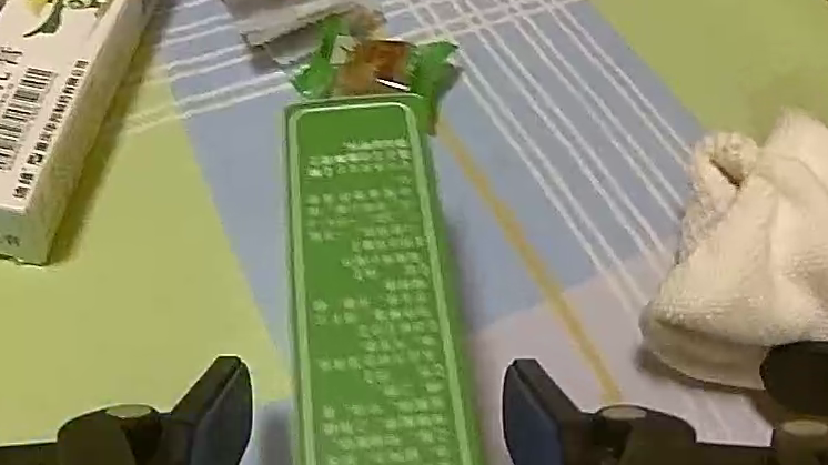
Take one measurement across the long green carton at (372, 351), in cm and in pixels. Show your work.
True span: about 2.8 cm
Opposite edges: (295, 357), (464, 346)
Apparent span = sqrt((464 - 295)^2 + (357 - 346)^2) = 169 px
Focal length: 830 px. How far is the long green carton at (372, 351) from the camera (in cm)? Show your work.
Depth = focal length * true span / apparent span = 830 * 2.8 / 169 = 13.8 cm
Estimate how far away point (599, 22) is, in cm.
27.8
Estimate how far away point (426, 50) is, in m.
0.252
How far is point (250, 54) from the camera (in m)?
0.268
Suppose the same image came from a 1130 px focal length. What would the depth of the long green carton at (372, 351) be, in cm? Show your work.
Depth = focal length * true span / apparent span = 1130 * 2.8 / 169 = 18.7 cm
